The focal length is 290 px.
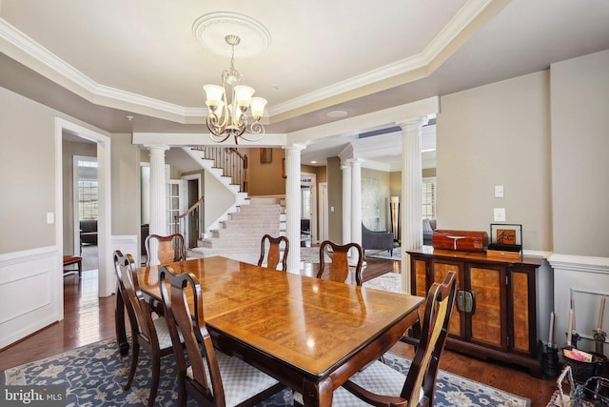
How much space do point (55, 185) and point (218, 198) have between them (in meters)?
3.65

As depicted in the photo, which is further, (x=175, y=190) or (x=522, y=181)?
(x=175, y=190)

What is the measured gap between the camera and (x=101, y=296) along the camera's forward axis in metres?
4.21

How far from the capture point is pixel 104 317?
3436 mm

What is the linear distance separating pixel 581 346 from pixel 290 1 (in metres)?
3.19

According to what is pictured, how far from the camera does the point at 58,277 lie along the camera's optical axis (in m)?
3.40

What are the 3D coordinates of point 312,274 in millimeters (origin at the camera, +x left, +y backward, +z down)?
(-151, -5465, 1330)

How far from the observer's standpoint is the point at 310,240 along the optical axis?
363 inches

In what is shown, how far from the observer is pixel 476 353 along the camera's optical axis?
7.95 ft

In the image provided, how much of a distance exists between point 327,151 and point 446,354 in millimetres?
5132

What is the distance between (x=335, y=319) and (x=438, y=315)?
52 cm

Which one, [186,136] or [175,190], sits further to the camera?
[175,190]

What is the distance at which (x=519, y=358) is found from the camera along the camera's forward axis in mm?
2248

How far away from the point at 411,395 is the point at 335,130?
333 centimetres

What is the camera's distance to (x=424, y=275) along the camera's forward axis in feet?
8.93

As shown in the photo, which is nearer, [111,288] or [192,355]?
[192,355]

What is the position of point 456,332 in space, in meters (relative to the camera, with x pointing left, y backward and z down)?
(-1.31, -2.54, 1.11)

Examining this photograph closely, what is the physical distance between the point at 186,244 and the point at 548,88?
293 inches

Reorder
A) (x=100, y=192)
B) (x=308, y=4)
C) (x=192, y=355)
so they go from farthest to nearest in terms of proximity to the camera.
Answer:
1. (x=100, y=192)
2. (x=308, y=4)
3. (x=192, y=355)

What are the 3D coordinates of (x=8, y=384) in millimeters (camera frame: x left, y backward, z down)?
(2158, -2135, 1316)

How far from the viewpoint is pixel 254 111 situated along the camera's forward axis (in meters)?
2.44

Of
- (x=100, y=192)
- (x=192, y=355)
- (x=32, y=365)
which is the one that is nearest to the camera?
(x=192, y=355)

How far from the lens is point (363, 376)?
1.49 metres
